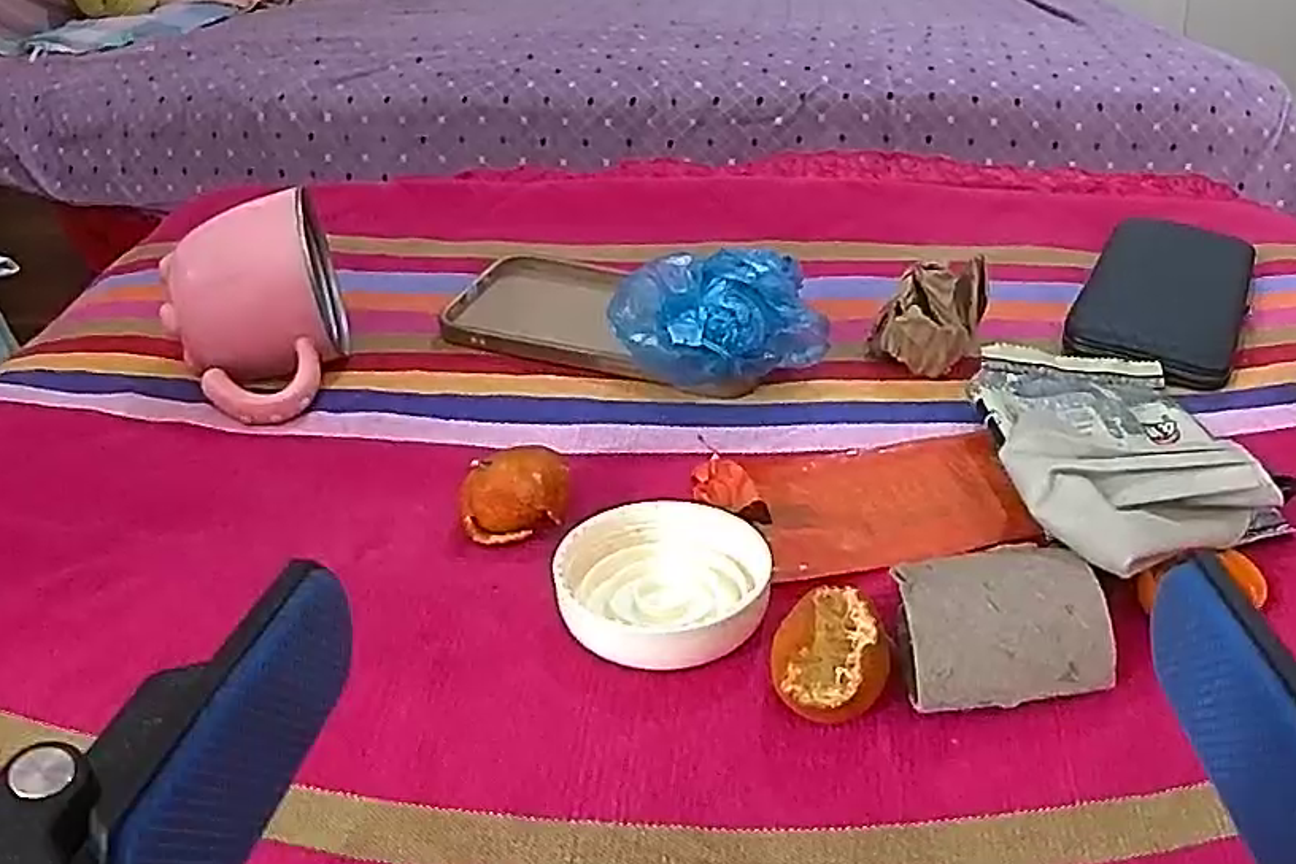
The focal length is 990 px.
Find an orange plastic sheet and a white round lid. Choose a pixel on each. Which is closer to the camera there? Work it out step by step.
Orange plastic sheet: at (891, 501), depth ~ 31.9 cm
White round lid: at (661, 583), depth ~ 26.8 cm
Comparison: 26.8 < 31.9
Answer: white round lid
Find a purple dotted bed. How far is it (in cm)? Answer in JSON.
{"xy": [590, 64], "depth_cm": 115.2}
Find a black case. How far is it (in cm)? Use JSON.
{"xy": [1164, 278], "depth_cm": 45.1}
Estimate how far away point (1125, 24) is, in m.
1.477
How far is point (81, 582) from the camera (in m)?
0.257
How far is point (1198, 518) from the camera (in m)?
0.265
